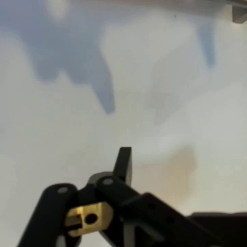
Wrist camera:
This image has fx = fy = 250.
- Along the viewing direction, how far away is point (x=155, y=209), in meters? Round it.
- ~0.09 m
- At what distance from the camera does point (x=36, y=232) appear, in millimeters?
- ~86 mm
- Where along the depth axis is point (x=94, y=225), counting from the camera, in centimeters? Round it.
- ~11 cm
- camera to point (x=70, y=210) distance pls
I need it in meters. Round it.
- ~0.10 m
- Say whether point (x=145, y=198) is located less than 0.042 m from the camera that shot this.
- no
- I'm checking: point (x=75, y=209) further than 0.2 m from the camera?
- no
